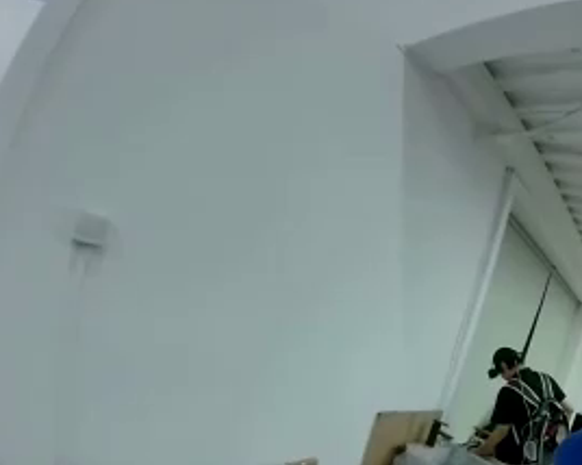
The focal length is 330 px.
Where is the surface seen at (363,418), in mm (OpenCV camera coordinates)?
(322, 894, 1390)

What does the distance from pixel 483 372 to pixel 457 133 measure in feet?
6.350

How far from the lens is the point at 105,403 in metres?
0.909

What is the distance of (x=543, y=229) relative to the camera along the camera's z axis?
2.291 metres

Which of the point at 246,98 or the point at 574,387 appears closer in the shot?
the point at 246,98

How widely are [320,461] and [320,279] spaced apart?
0.858 metres

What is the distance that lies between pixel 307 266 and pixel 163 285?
0.503 meters

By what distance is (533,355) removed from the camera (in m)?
2.807

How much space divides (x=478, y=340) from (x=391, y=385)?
3.771 ft

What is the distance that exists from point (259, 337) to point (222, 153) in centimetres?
62.5

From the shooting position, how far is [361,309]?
1378 millimetres

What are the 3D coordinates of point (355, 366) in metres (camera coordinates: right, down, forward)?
(0.270, 0.589, 1.362)

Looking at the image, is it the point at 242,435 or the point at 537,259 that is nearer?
the point at 242,435

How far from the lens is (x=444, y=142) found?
1.614 meters

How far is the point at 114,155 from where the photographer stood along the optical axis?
96.6 centimetres

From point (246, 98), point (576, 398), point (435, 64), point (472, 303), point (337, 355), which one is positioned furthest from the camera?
point (576, 398)

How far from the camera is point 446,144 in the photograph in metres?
1.619

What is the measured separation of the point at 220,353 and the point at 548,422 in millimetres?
1971

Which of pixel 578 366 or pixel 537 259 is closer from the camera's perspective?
pixel 537 259

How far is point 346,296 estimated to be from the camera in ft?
4.388

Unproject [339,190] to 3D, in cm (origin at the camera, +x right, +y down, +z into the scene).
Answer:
(18.4, -16.7, 131.5)

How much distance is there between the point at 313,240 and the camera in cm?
126.1

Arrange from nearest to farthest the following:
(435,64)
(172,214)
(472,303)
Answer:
1. (172,214)
2. (435,64)
3. (472,303)
